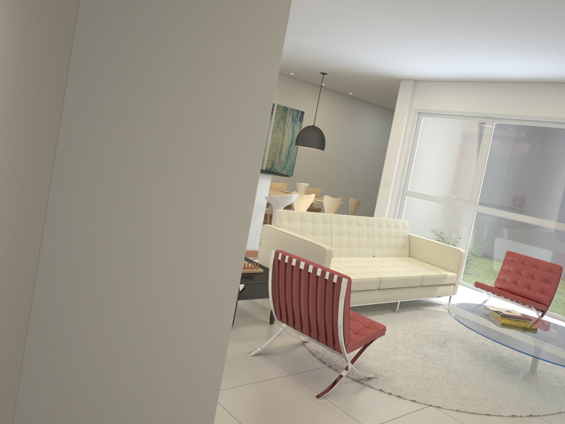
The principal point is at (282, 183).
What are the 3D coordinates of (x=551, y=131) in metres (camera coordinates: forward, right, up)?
(6.90, 3.80, 0.73)

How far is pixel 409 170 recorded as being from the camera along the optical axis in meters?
8.59

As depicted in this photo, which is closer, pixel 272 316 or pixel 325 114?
pixel 272 316

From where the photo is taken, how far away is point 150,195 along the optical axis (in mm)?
1755

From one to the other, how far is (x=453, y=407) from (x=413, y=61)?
5.12 meters

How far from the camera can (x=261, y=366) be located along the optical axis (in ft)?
11.4

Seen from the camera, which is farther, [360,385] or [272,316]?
[272,316]

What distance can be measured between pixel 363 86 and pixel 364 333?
7512mm

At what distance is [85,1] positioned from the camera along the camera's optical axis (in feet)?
4.94

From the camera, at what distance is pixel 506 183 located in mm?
7301

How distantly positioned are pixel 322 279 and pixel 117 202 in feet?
6.24

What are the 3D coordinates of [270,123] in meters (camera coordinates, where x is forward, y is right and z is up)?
(10.63, -0.26, 1.29)

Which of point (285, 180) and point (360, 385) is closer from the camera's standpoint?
point (360, 385)

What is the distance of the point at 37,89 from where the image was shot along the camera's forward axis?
1754 mm

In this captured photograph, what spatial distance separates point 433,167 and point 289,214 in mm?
3921

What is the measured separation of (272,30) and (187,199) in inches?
29.9

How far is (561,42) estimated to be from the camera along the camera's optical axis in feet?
16.8

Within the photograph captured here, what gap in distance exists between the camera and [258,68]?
1.96 m

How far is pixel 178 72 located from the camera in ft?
5.72

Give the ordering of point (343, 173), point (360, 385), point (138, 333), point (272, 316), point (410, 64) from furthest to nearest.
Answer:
point (343, 173)
point (410, 64)
point (272, 316)
point (360, 385)
point (138, 333)

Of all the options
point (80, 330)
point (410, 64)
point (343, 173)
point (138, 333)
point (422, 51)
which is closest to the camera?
point (80, 330)

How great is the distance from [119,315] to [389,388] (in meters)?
2.43

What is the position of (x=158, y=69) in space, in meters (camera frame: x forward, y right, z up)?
(1.69, -0.43, 0.39)
